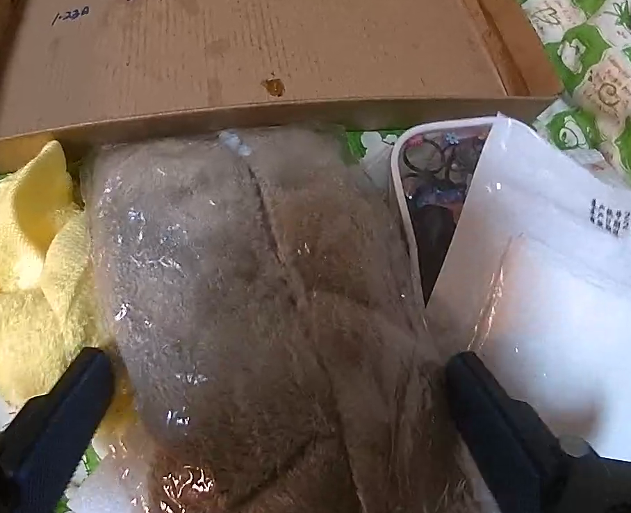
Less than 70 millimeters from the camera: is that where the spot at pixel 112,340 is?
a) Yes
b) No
b) No
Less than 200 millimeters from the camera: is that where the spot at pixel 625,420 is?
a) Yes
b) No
a) Yes
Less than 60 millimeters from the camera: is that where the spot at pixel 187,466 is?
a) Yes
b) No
b) No
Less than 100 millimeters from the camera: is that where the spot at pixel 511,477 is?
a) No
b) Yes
b) Yes
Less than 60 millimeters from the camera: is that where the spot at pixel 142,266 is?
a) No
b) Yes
a) No
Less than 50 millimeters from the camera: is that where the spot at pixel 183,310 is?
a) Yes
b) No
b) No
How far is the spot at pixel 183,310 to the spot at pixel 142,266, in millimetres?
19 millimeters.
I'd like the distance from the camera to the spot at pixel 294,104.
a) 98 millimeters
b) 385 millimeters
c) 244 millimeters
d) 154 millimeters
d) 154 millimeters
